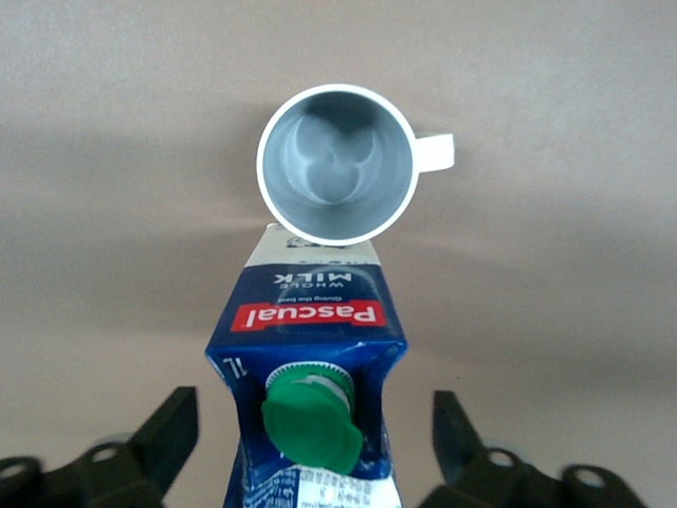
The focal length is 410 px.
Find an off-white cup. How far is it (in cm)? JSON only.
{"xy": [336, 161], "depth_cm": 29.7}
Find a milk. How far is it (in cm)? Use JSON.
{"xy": [306, 350], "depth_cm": 13.6}
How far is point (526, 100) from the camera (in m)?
0.294
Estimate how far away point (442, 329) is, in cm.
34.8
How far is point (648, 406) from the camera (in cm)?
38.1
